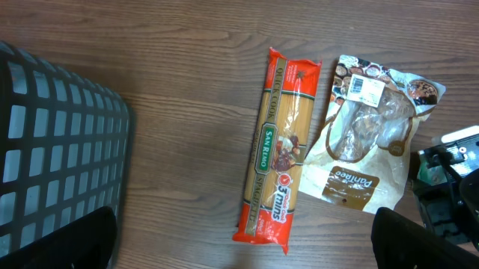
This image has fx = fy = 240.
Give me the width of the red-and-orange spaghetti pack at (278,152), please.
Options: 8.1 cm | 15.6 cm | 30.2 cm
8.1 cm
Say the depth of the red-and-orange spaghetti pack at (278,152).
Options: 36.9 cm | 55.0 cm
36.9 cm
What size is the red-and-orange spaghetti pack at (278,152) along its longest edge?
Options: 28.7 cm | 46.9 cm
28.7 cm
